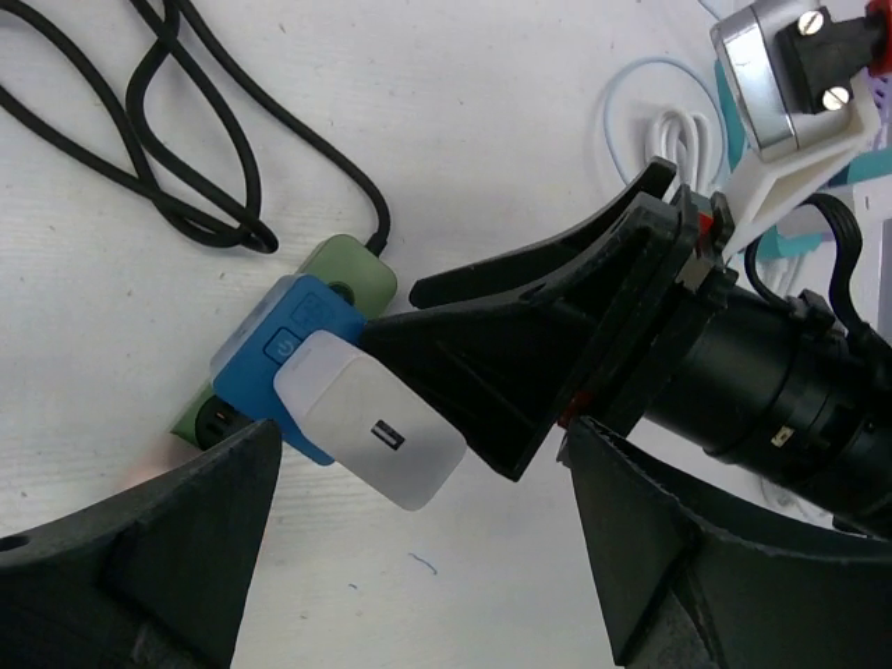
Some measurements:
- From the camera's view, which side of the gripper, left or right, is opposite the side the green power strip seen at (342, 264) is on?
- right
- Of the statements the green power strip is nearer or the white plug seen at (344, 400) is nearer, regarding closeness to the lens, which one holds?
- the white plug is nearer
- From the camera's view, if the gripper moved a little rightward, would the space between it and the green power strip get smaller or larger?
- larger
